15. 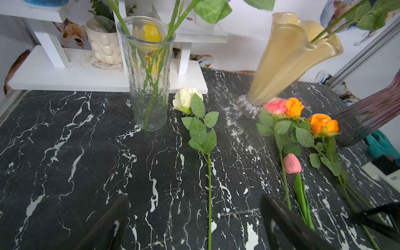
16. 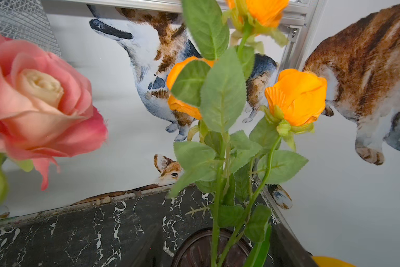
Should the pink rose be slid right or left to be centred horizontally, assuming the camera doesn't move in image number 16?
Right.
